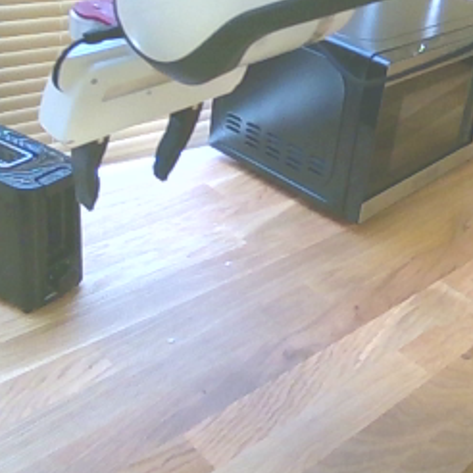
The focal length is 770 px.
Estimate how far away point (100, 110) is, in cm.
58.9
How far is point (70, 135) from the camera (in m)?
0.579
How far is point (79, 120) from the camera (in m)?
0.576
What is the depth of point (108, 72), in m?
0.567
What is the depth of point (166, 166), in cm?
73.7
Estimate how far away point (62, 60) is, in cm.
54.5
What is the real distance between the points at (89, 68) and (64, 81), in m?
0.022
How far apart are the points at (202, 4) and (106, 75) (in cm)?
17.4
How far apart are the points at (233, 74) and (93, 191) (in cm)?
16.2
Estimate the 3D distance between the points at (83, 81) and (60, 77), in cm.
1.7
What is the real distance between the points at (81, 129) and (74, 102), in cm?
3.0
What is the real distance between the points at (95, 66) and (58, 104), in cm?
4.3
